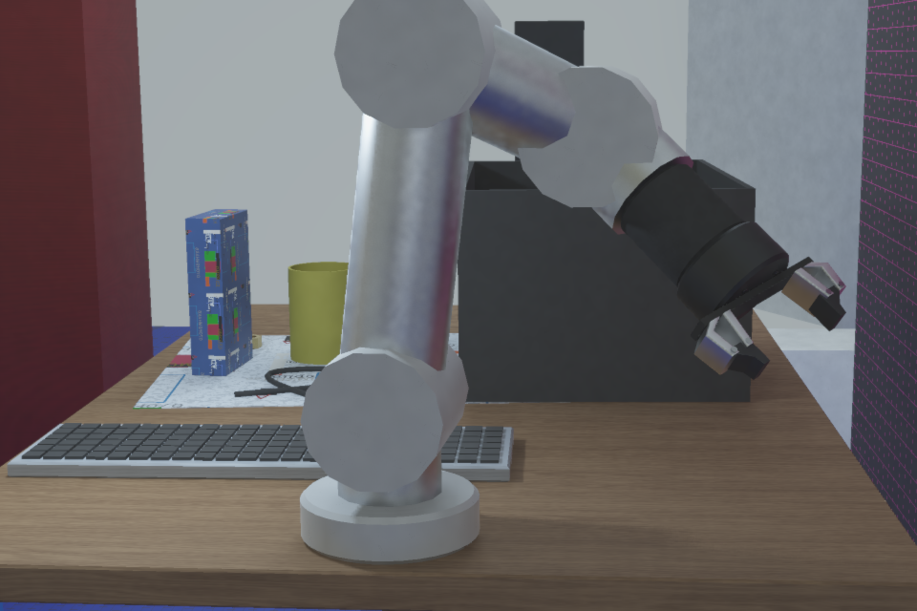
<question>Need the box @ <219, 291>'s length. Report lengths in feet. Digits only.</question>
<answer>0.6</answer>
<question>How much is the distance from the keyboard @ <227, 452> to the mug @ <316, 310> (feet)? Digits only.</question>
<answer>1.4</answer>
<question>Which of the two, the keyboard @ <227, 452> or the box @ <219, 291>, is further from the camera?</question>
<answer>box</answer>
